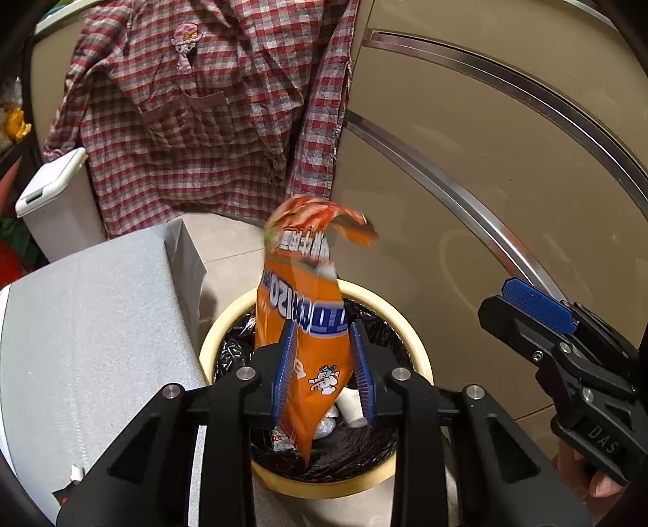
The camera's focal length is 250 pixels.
[request] How far from the camera would you say the orange snack bag at (x=312, y=324) is, in cm?
[reply] The orange snack bag at (x=312, y=324) sits about 11.0 cm away.
[request] distance camera the plaid shirt at (x=211, y=113)
Measure in cm.
[reply] The depth is 48.7 cm.
[request] Range to the black-lined bin at (x=409, y=345), in cm?
[reply] Its depth is about 30.3 cm.
[request] how far the spot at (x=443, y=246) from the spot at (x=355, y=174)
Measure in cm.
[reply] Just about 21.5 cm.
[request] Not the pixel distance, the real one: how far is the black-lined bin at (x=409, y=345) from the plaid shirt at (x=211, y=113), in cm?
[reply] Around 64.4 cm, point to point.
[request] The spot at (x=366, y=352) and the spot at (x=443, y=246): which is further from the camera?
[reply] The spot at (x=443, y=246) is farther.
[request] I'd like to know the distance between the spot at (x=376, y=366) and the spot at (x=203, y=292). Measure in cm.
[reply] About 62.5 cm apart.
[request] Is the spot at (x=203, y=292) or the spot at (x=260, y=361) the nearer one?
[reply] The spot at (x=260, y=361) is nearer.
